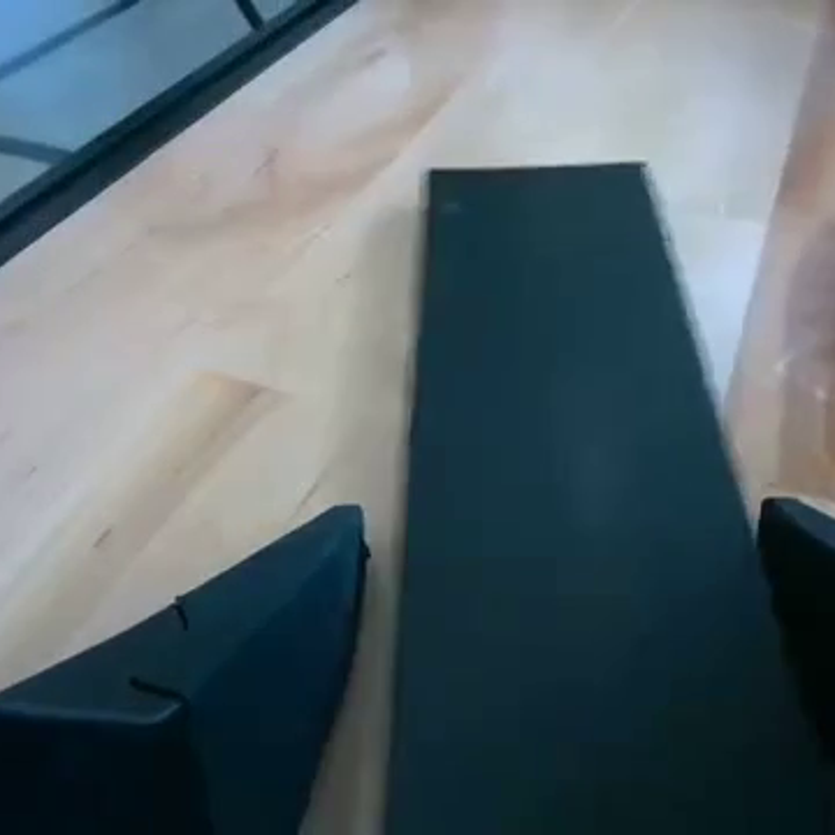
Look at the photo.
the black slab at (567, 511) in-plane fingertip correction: 0.4 cm to the left; 0.7 cm up.
